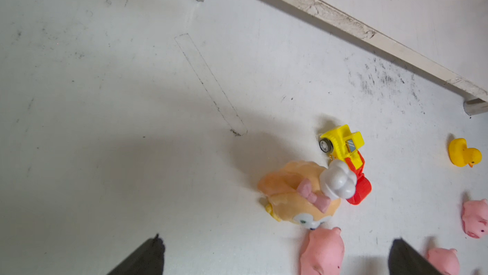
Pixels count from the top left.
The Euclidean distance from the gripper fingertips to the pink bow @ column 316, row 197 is 2.1 in.
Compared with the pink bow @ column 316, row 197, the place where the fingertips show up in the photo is lower.
